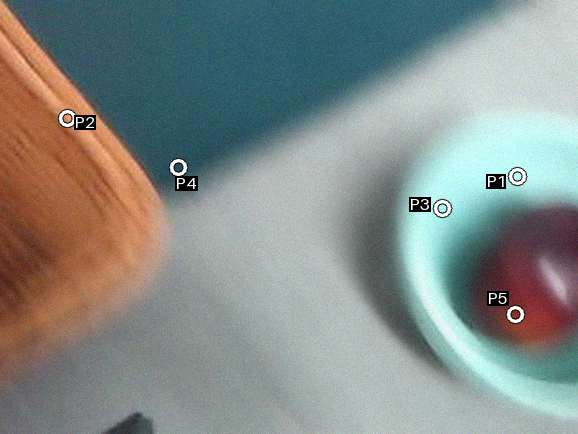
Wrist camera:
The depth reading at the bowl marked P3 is three hundred fifty millimetres.
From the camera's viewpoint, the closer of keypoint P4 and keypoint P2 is keypoint P2.
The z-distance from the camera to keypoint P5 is three hundred sixteen millimetres.
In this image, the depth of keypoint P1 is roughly three hundred sixty-five millimetres.
